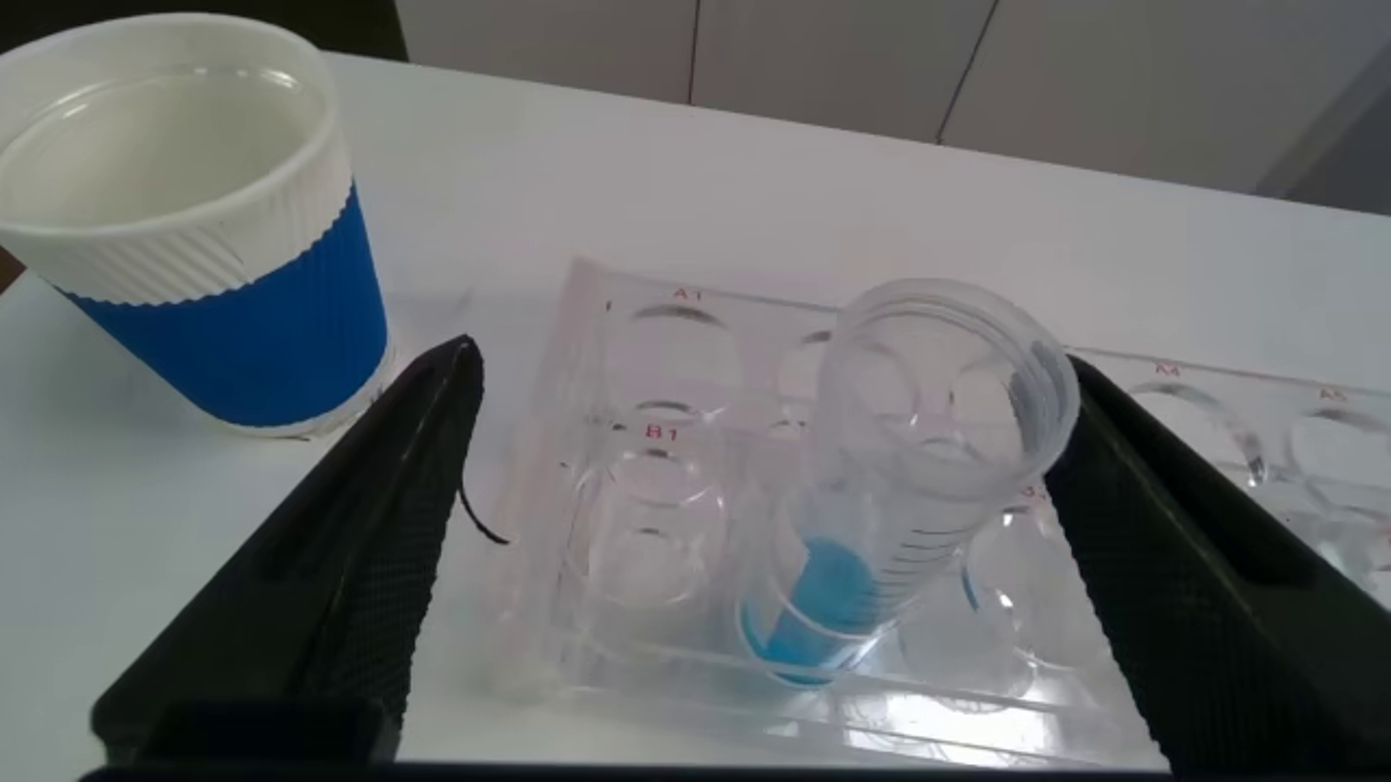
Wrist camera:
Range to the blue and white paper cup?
157 mm.
